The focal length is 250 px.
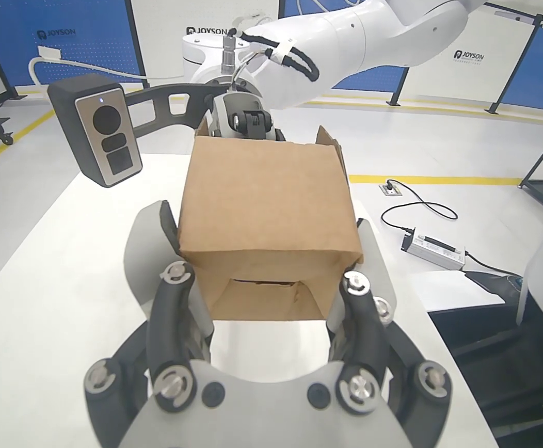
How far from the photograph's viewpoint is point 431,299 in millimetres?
651

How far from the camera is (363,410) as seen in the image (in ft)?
0.179

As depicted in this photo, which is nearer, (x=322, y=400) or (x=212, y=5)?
(x=322, y=400)

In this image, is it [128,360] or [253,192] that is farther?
[253,192]

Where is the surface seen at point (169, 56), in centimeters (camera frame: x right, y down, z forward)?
(-106.3, -174.8, 247.3)

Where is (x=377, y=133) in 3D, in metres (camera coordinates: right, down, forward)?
(1.006, -0.863, 2.330)

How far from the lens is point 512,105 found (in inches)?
119.29

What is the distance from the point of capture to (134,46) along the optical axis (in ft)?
7.736

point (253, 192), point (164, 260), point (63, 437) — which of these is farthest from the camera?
point (63, 437)

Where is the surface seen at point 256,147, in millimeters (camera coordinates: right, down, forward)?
(-8, -41, 131)

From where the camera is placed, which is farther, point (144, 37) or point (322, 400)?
point (144, 37)

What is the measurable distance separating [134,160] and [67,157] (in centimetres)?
203.6

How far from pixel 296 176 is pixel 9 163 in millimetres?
2351

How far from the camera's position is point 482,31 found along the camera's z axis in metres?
2.455

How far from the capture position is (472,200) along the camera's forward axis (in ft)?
5.344

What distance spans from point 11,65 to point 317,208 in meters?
3.901

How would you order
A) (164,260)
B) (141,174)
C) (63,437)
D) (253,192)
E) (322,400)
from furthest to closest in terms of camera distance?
1. (141,174)
2. (63,437)
3. (253,192)
4. (164,260)
5. (322,400)

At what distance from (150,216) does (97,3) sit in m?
3.244

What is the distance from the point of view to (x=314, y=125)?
94.49 inches

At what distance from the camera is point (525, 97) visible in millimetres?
2929

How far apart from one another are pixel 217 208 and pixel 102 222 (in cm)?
39.7

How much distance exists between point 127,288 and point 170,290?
295 millimetres

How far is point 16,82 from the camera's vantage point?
95.03 inches
